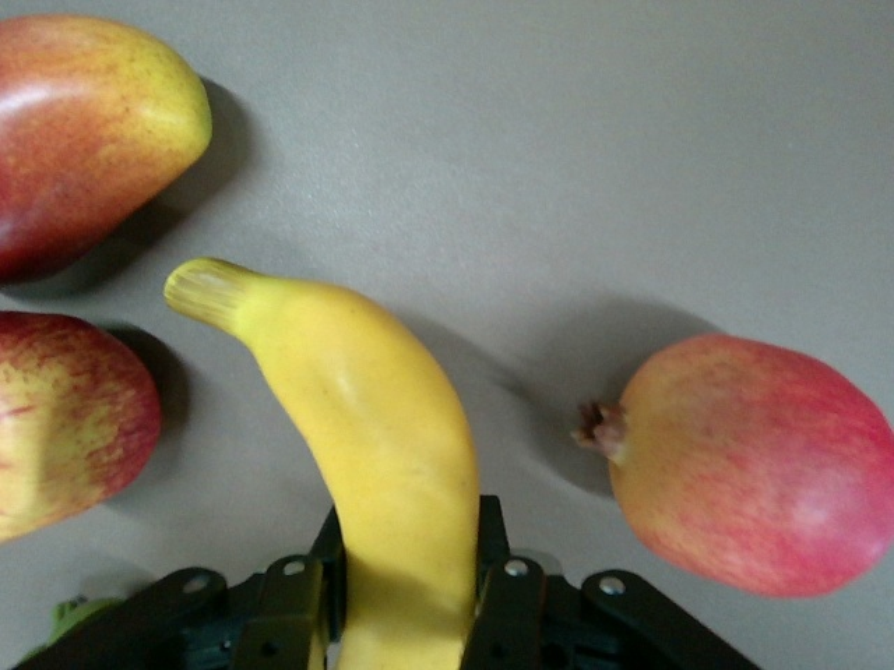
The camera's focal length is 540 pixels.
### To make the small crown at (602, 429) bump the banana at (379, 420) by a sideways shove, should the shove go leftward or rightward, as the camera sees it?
leftward

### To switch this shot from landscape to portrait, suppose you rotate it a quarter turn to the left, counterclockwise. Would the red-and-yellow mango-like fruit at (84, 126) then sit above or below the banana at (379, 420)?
below

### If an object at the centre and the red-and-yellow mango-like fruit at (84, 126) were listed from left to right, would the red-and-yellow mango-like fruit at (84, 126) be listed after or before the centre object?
before

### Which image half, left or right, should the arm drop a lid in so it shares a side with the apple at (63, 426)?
left

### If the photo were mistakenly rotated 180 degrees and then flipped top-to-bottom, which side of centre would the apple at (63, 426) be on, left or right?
right

